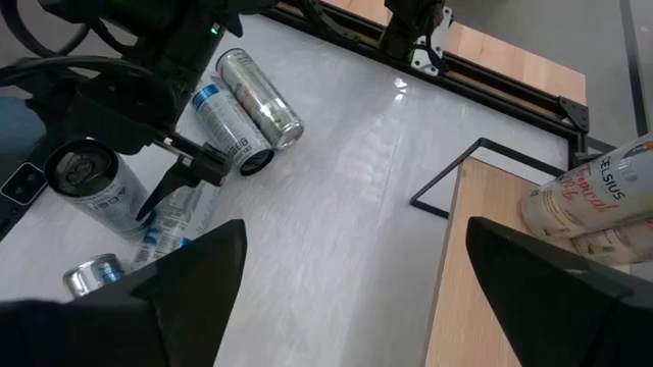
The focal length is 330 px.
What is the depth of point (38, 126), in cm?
41.2
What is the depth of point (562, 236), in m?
0.317
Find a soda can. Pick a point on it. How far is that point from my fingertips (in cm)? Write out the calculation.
Where the fingertips would meet: pixel (358, 238), depth ≈ 10.9 cm
Soda can: pixel (272, 115), depth ≈ 45.0 cm
Forward = object depth − fingertip depth = 45.0 − 10.9 = 34.1 cm
Right of the fingertips ≈ -8.2 cm
Down from the fingertips ≈ -10.9 cm
Straight-line distance = √(forward² + right² + down²) = √(34.1² + (-8.2)² + (-10.9)²) = 36.7 cm
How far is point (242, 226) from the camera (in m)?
0.103
